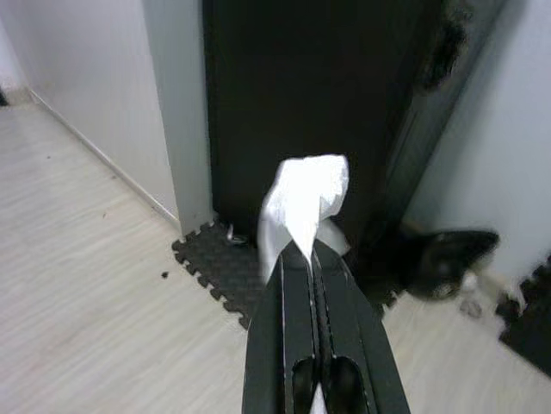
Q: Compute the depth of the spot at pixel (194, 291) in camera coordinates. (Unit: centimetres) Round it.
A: Somewhere near 95 cm.
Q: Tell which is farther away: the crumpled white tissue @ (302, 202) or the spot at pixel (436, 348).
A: I'd go with the spot at pixel (436, 348).
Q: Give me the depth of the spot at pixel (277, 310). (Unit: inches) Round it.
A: The spot at pixel (277, 310) sits about 3 in away.
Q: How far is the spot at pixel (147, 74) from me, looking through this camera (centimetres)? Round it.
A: The camera is 79 cm from the spot at pixel (147, 74).
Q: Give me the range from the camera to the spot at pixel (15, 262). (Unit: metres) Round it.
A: Maybe 1.01 m.
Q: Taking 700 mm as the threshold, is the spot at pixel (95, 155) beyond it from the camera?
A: Yes.
